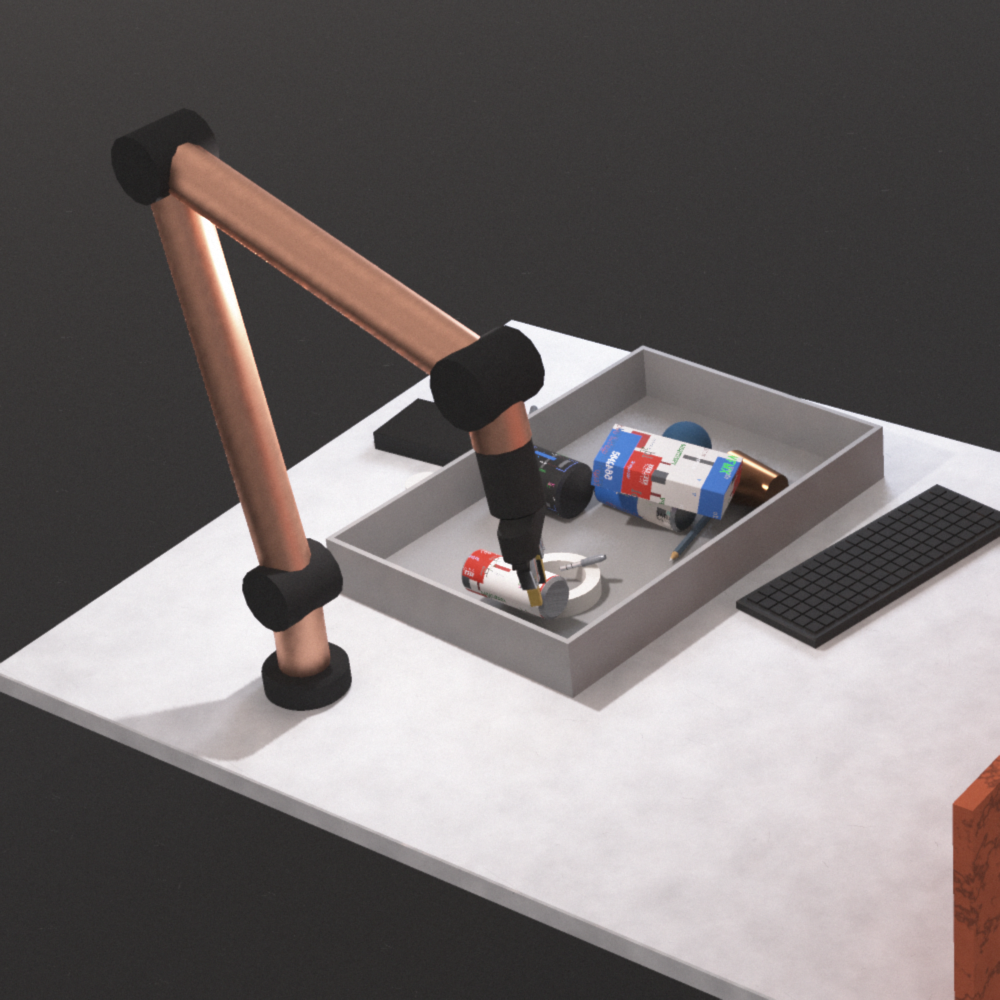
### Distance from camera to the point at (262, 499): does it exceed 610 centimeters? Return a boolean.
False

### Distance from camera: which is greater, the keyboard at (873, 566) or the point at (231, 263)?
The point at (231, 263)

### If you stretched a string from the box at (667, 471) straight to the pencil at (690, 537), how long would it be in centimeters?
9 centimeters

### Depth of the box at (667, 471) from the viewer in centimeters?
335 centimeters

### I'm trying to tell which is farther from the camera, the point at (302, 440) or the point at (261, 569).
The point at (302, 440)

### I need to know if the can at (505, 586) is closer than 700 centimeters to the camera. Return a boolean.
True

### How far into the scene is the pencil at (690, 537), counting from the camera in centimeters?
338 centimeters

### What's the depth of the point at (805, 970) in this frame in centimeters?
269 centimeters

